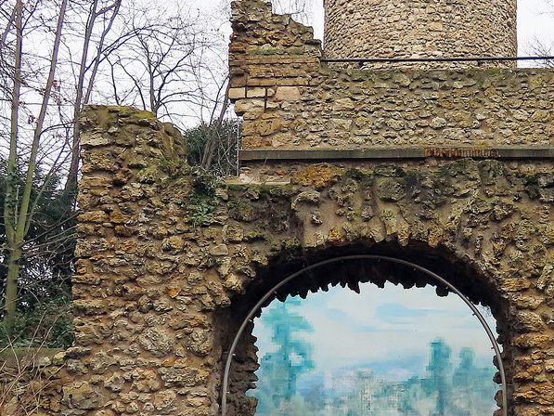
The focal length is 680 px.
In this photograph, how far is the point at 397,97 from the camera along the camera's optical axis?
11.7 m

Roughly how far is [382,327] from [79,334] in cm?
547

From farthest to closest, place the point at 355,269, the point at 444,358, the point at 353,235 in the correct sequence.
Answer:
1. the point at 444,358
2. the point at 355,269
3. the point at 353,235

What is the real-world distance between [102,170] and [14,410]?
2.26m

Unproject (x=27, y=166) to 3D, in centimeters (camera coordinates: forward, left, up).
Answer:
(1421, 453, 74)

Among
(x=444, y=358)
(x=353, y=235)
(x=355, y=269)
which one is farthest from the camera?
(x=444, y=358)

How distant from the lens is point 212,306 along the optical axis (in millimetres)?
6298

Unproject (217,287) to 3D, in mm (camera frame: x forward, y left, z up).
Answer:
(6328, 493, -718)

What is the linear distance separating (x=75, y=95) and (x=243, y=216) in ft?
29.7

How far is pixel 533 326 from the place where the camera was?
221 inches

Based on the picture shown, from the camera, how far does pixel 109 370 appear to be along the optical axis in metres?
6.42

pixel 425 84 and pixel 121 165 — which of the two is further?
pixel 425 84

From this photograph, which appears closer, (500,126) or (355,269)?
(355,269)

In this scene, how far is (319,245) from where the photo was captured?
245 inches

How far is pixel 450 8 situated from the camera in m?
19.0

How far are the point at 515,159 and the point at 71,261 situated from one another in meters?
8.99

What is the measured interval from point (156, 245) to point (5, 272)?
8390mm

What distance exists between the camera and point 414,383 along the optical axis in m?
10.4

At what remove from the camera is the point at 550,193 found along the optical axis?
5851mm

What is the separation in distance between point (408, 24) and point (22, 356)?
49.0 ft

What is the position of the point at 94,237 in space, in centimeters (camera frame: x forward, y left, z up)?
(665, 159, -28)

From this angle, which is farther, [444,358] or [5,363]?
[444,358]

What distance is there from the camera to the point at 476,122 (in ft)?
37.4
